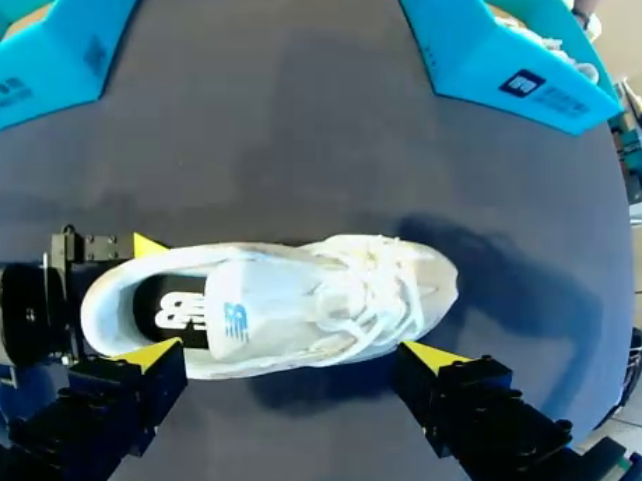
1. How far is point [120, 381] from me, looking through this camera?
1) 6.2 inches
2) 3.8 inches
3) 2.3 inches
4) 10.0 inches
3
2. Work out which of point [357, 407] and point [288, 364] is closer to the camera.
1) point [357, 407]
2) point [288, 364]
2
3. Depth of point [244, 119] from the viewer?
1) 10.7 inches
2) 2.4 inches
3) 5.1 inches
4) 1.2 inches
1
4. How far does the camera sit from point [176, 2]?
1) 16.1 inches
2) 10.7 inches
2
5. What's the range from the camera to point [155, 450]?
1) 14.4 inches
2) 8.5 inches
2
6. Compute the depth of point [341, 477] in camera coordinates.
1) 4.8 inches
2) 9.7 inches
2
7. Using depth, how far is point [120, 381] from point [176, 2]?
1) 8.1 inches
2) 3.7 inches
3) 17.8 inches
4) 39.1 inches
3
